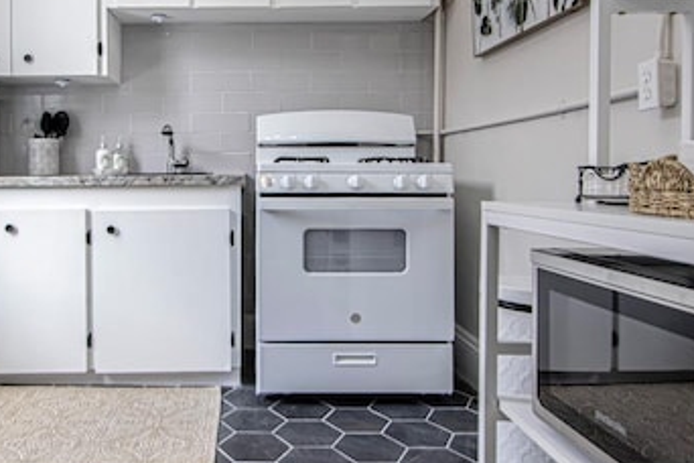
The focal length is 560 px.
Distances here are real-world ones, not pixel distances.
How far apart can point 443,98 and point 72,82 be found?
1845 millimetres

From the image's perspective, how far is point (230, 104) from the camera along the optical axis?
2.78 meters

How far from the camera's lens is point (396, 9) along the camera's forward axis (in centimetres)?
261

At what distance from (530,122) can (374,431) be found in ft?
3.86

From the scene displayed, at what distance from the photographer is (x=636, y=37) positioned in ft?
4.88

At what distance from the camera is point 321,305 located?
2.22m

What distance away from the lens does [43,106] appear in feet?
8.41

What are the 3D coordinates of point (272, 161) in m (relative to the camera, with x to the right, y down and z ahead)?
(-0.36, -0.33, 2.62)

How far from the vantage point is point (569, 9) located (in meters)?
1.67

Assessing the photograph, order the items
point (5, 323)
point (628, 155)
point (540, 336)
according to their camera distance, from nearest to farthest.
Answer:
1. point (540, 336)
2. point (628, 155)
3. point (5, 323)

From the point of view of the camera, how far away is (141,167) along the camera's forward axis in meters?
2.72

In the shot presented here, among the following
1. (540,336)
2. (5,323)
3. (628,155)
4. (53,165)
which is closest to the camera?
(540,336)

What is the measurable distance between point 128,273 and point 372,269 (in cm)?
98

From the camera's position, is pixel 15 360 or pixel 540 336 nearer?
pixel 540 336

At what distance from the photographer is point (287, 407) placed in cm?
221

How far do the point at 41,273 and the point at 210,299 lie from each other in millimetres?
699

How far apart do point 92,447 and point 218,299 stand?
731 millimetres

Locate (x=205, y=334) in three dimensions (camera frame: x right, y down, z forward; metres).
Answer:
(-0.59, 0.42, 2.28)

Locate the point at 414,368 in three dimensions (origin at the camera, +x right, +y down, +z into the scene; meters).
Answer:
(0.23, 0.51, 2.31)

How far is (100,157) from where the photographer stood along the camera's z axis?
2.50 metres

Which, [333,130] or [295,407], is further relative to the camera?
[333,130]

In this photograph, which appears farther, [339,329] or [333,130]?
[333,130]

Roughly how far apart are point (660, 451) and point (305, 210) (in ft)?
4.97
